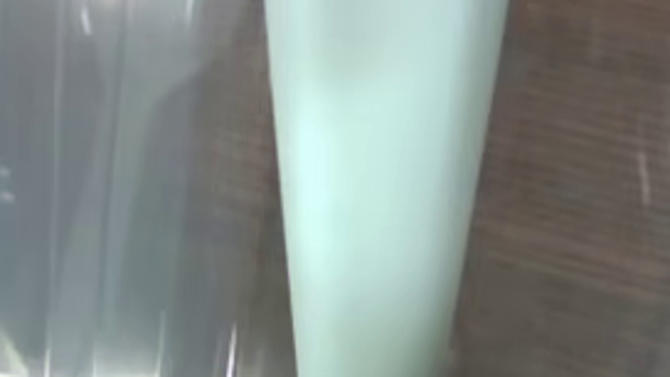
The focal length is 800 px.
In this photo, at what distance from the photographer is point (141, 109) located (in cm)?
20.6

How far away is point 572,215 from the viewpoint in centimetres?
19.4

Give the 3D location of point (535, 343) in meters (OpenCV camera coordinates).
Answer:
(0.052, 0.040, 0.202)

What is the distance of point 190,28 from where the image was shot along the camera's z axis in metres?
0.197

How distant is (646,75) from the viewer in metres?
0.183

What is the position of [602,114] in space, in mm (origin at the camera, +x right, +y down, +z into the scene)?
(63, -17, 188)

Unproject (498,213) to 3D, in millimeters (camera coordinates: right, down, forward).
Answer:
(41, 6, 199)

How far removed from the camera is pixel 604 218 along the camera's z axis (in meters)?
0.192

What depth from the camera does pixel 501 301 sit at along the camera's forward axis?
0.203 metres

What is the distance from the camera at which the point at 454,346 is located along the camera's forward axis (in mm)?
209

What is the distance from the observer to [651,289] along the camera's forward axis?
0.629 ft

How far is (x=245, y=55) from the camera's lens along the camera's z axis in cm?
19.3

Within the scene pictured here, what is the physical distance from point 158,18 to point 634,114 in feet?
0.382
